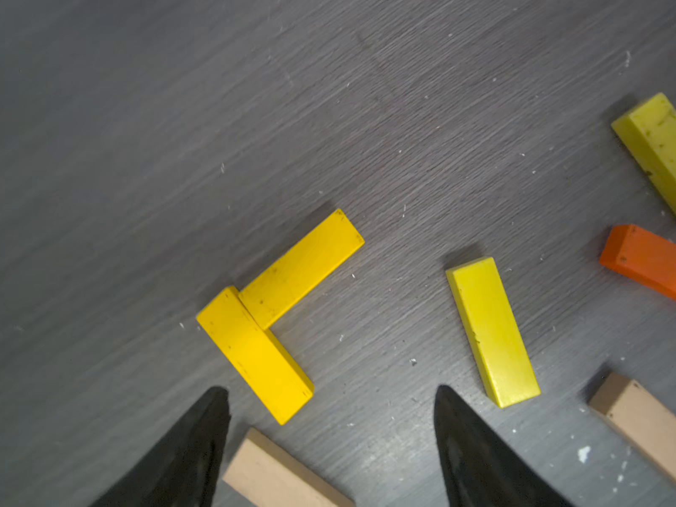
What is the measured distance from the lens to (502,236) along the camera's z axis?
0.210 m

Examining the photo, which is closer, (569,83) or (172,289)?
(172,289)

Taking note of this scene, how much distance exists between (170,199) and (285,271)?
10.2 cm

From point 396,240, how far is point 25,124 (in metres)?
0.291

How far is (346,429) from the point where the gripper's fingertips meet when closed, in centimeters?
12.3

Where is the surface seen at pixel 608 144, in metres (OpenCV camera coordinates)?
(0.198, -0.076, 0.216)

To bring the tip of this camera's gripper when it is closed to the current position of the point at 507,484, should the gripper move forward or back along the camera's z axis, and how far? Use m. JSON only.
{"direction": "back", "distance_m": 0.035}

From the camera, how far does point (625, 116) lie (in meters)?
0.202

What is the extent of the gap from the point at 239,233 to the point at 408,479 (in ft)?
0.650

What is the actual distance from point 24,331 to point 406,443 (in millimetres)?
280

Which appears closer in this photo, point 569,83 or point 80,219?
point 80,219

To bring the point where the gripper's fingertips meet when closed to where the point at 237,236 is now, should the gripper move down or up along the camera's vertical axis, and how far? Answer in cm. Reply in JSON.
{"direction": "up", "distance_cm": 5.9}

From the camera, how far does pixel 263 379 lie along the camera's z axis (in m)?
0.183

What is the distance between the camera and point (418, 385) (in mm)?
203

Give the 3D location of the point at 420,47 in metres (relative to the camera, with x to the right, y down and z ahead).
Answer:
(0.062, -0.147, 0.214)

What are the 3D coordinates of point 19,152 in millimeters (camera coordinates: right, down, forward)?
(-240, -71, 198)

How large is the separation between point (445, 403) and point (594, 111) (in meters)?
0.249

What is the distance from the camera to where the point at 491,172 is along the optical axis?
8.34 inches

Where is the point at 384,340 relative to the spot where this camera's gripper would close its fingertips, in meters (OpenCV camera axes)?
(0.037, 0.010, 0.107)

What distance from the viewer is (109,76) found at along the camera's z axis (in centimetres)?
20.3

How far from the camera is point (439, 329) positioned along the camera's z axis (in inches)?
8.09

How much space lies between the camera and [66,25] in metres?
0.204

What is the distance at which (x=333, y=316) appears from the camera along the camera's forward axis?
20.3cm

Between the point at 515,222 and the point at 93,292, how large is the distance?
309 mm
